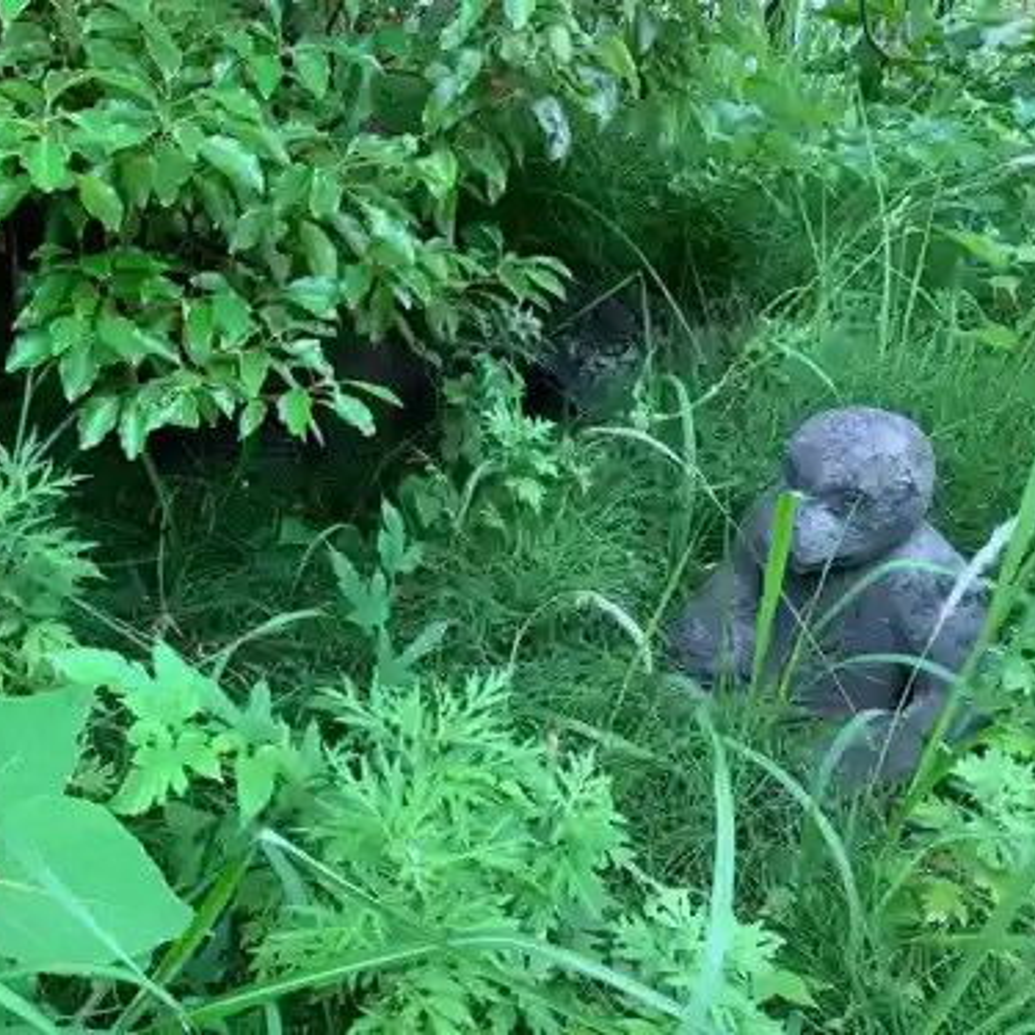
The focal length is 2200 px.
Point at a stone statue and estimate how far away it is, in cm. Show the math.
Position in the image: (832, 564)
Edge pixels: (845, 409), (845, 779)
Size in pixels = 779 - 409 = 370 px
Real size ≈ 45.0 cm
Distance = focal length · real size / size in pixels = 2200 · 45.0 / 370 = 267.6 cm
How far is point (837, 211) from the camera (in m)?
3.498
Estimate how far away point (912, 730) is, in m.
2.624
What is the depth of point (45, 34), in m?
2.459
